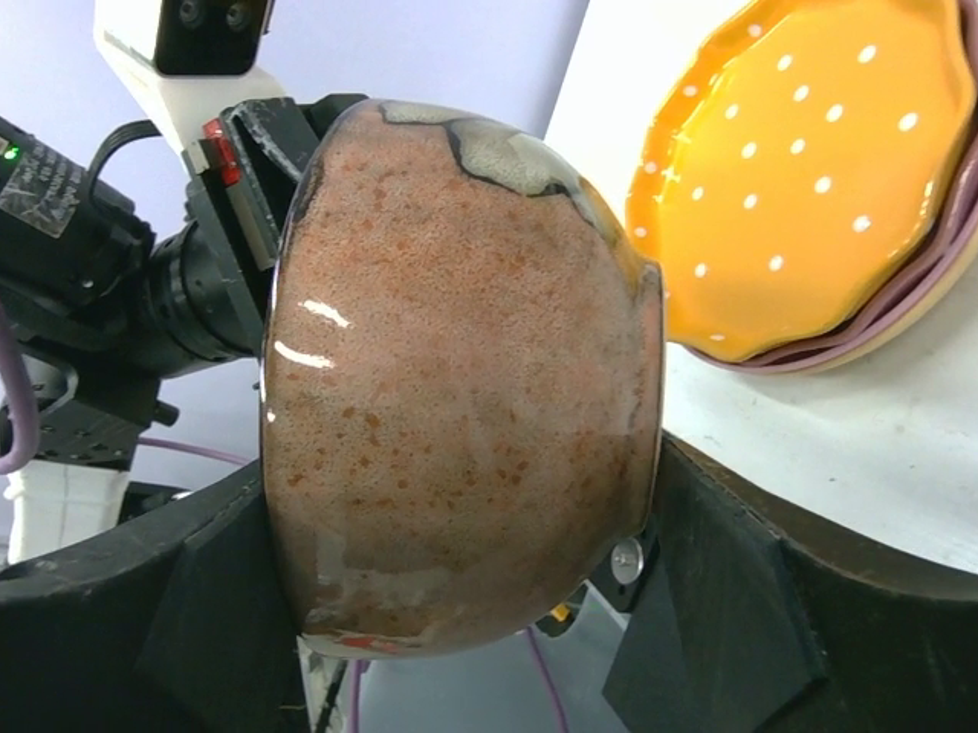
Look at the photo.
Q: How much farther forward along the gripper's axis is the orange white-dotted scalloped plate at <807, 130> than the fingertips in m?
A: About 0.209 m along the axis.
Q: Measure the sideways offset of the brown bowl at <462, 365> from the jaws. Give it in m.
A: Roughly 0.004 m to the left.
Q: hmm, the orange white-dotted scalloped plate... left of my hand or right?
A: Looks like right.
